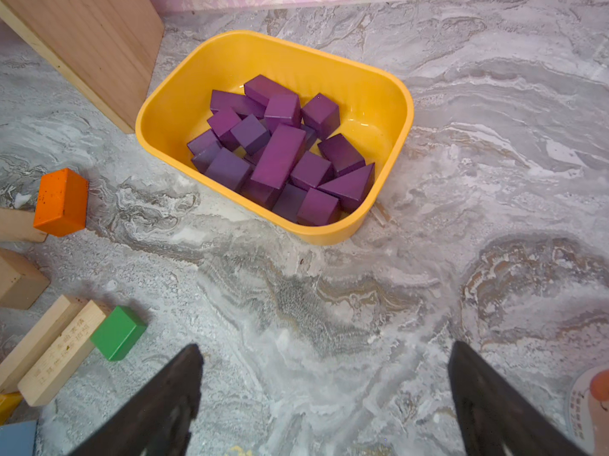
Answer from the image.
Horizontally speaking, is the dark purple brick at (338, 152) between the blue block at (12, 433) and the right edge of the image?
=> Yes.
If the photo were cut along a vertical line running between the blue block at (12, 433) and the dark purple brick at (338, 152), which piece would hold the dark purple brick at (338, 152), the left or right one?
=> Right.
